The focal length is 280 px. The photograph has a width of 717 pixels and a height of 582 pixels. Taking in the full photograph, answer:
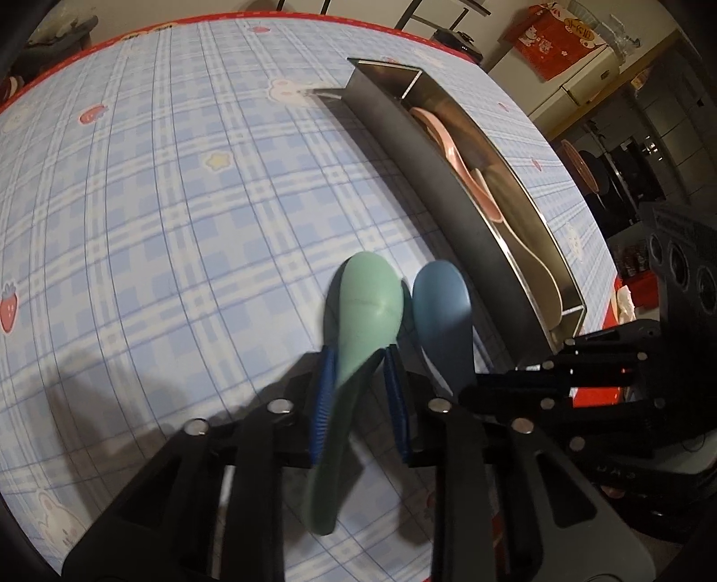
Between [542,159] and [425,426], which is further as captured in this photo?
[542,159]

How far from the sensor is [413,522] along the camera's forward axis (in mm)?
111

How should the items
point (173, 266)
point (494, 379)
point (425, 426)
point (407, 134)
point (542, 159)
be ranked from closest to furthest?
point (425, 426)
point (173, 266)
point (494, 379)
point (407, 134)
point (542, 159)

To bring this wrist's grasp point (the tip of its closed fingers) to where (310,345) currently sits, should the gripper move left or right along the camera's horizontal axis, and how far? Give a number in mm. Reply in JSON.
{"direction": "left", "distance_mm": 22}

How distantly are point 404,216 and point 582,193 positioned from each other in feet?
3.546

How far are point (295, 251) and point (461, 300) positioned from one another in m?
0.087

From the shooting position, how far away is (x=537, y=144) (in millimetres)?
389

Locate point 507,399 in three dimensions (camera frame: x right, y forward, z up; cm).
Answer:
(7.4, 11.4, -5.5)

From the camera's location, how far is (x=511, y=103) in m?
0.434

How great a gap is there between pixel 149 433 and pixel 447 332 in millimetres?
150

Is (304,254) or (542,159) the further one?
(542,159)

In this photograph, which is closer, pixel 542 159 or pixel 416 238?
pixel 416 238

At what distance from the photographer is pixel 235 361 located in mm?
109

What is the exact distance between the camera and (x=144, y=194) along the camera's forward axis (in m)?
0.111

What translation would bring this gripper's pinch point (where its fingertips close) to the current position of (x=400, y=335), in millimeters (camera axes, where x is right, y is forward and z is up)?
(23, 15, 9)

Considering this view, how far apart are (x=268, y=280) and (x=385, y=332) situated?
60mm

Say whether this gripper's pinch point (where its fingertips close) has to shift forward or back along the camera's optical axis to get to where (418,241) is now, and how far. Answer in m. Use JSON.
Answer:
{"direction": "forward", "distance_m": 0.042}

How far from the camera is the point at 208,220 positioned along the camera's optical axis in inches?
4.84

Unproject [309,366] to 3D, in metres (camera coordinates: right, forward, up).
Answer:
(-0.022, 0.122, -0.036)

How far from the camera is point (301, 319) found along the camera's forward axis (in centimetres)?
12.8

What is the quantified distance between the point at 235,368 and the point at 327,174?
12.4 cm

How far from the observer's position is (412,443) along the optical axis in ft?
0.221

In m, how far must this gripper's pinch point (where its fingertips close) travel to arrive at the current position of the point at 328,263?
0.051

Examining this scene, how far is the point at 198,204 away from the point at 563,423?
206 mm

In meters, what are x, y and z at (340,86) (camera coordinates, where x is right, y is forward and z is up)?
(-0.016, 0.204, 0.184)

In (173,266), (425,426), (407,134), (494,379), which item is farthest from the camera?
(407,134)

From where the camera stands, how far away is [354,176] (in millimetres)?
170
